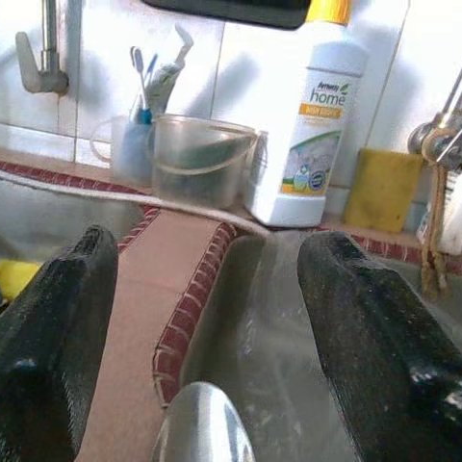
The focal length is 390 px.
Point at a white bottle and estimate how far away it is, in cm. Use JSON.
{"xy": [287, 185], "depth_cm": 40.3}
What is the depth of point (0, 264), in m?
0.521
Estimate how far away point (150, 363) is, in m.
0.206
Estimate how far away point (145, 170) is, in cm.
47.9
